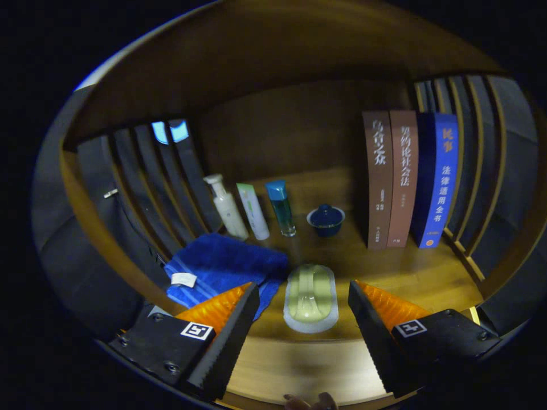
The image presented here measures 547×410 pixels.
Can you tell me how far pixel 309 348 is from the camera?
16.4cm

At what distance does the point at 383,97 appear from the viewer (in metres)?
0.279

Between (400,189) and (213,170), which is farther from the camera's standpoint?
(213,170)

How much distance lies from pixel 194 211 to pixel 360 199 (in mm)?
392

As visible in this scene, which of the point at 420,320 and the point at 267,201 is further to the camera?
the point at 267,201

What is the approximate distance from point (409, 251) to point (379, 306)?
0.246 meters

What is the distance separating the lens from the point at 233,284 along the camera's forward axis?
233 millimetres

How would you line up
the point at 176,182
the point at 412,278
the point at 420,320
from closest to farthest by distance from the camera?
the point at 420,320 < the point at 412,278 < the point at 176,182

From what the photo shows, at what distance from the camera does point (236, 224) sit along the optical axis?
1.339 ft

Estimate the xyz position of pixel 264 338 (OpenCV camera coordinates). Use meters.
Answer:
(-0.022, 0.207, 0.191)

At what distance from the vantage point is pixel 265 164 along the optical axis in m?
0.429

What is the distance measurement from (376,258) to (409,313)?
0.233m

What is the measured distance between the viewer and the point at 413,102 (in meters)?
0.261

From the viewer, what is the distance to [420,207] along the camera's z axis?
0.239 meters

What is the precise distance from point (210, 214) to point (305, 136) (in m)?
0.306

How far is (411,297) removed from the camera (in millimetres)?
176

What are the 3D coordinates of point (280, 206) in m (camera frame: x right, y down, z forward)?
(0.012, 0.003, 0.361)

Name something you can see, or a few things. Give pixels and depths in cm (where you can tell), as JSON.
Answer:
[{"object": "dark blue lidded cup", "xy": [326, 220], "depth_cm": 34.3}, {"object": "folded blue towel", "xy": [226, 265], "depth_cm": 27.0}, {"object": "white-and-green tube", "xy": [253, 210], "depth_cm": 38.0}, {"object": "blue-capped clear bottle", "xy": [281, 207]}, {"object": "white pump bottle", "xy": [226, 206], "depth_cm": 38.6}, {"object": "wooden countertop", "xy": [419, 273], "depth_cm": 20.5}]
